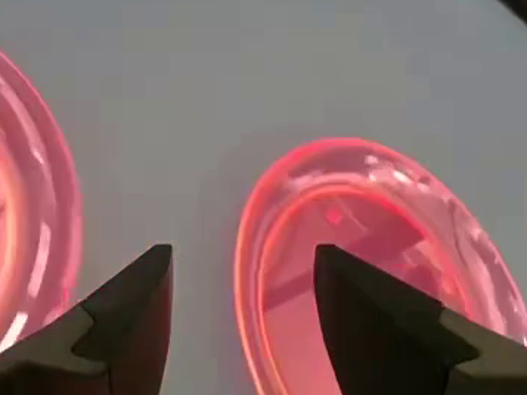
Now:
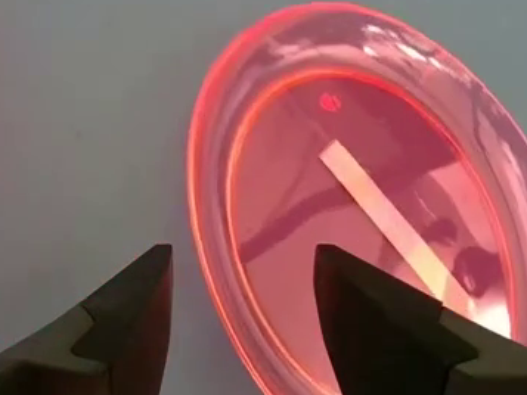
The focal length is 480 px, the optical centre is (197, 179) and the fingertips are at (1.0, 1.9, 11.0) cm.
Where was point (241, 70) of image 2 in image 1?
[274, 189]
